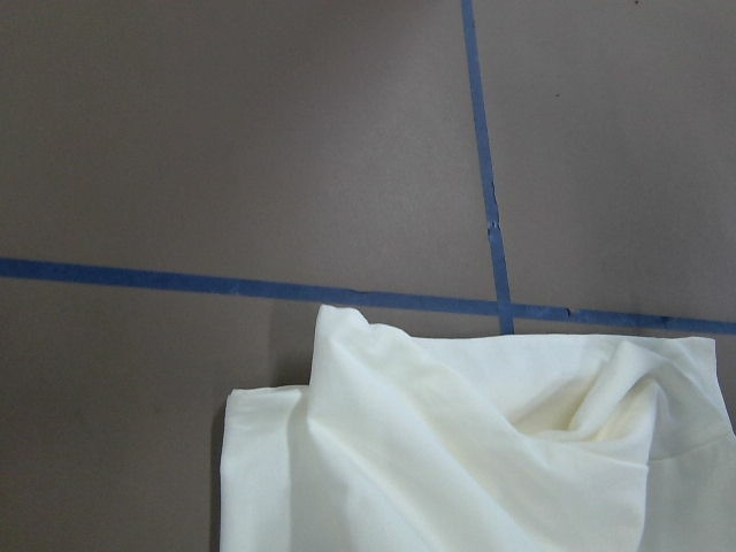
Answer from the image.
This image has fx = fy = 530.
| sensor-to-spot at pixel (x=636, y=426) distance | 32.3 cm |
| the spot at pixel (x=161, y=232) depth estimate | 28.8 cm |
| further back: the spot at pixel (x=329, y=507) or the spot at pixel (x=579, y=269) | the spot at pixel (x=579, y=269) |
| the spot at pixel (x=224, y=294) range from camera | 28.6 cm |
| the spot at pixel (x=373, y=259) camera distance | 32.1 cm |
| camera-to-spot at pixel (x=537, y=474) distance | 29.0 cm |
